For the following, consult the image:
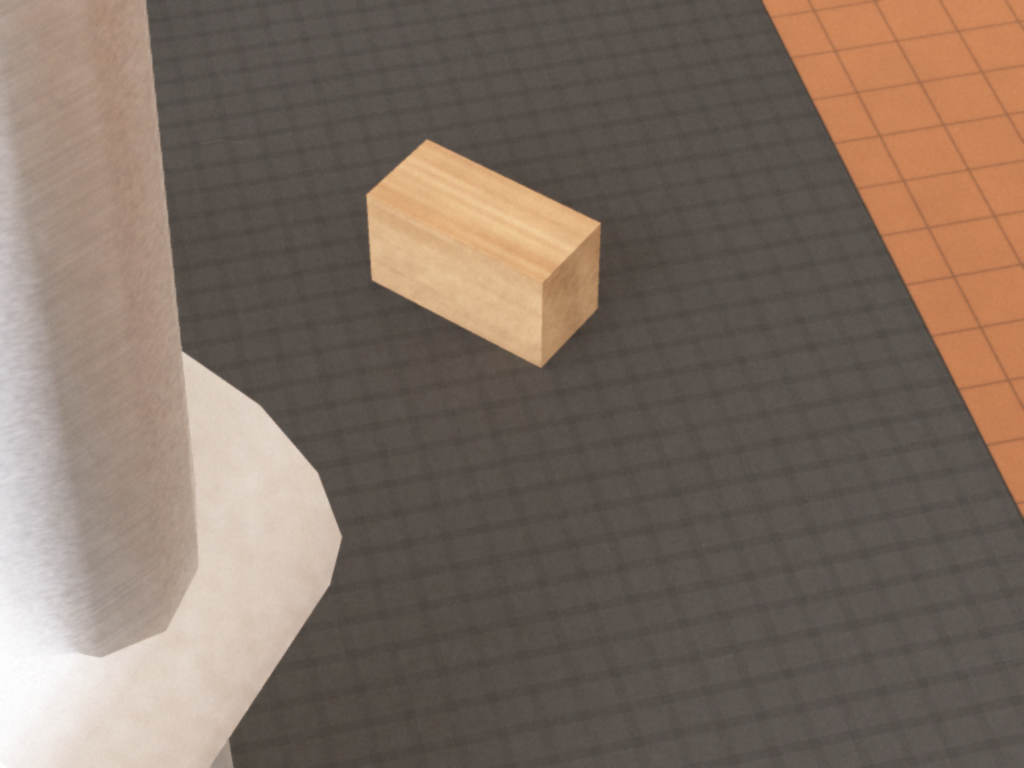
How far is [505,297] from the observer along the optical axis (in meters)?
0.640

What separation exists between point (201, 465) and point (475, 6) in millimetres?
399

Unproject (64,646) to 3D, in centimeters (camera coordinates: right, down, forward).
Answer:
(-7.1, 4.2, 36.1)

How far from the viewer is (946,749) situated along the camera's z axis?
0.565 metres

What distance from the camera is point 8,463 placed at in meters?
0.325

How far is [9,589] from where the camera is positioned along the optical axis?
34.6 centimetres

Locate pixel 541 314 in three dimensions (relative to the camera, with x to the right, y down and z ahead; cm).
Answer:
(0.8, -1.9, 63.5)

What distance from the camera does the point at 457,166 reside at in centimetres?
65.7

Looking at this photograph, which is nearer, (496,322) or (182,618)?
(182,618)

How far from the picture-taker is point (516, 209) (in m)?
0.645

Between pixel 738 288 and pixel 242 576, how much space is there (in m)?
0.310

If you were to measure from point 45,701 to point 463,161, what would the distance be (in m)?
0.327

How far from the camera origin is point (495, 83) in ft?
2.408

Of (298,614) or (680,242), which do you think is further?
(680,242)

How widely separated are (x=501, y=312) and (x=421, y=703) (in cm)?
12.5

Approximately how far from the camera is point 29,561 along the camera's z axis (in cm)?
34.3

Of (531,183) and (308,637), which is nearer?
(308,637)
